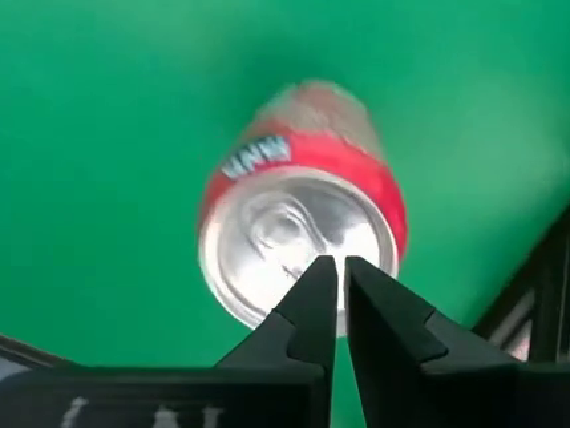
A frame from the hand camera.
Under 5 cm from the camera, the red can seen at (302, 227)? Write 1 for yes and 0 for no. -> 0
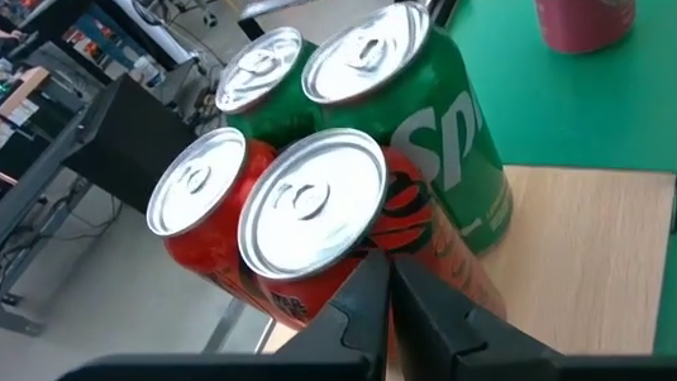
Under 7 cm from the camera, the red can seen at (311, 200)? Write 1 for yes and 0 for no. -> 0
